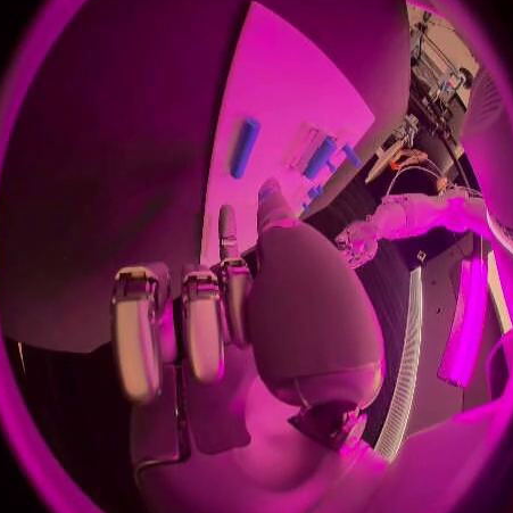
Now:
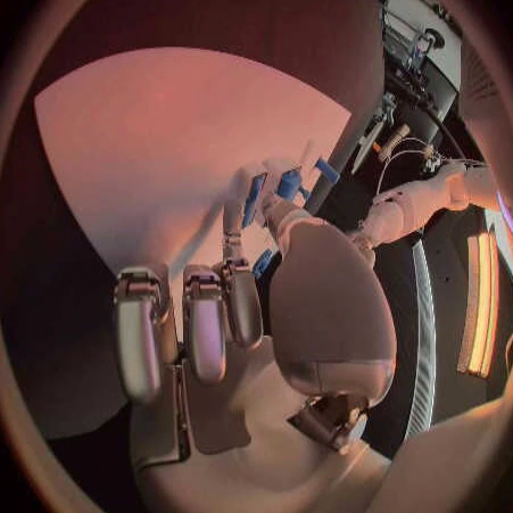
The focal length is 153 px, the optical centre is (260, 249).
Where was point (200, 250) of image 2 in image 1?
[260, 169]
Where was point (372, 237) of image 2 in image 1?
[377, 227]
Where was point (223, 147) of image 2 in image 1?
[302, 100]
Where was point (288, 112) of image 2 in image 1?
[337, 97]
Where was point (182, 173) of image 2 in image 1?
[280, 101]
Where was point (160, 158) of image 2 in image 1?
[277, 85]
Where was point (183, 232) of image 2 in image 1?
[261, 144]
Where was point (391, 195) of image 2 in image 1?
[398, 198]
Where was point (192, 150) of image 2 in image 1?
[290, 92]
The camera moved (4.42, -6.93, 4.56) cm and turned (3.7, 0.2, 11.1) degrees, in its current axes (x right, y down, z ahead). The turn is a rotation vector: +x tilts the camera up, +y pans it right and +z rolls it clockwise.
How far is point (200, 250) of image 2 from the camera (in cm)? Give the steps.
Match in image 1: (260, 169)
Lens distortion: too large to triangulate
Estimated depth: about 14.3 cm
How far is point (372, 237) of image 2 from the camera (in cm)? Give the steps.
Match in image 1: (377, 227)
Lens distortion: too large to triangulate
Estimated depth: about 34.8 cm
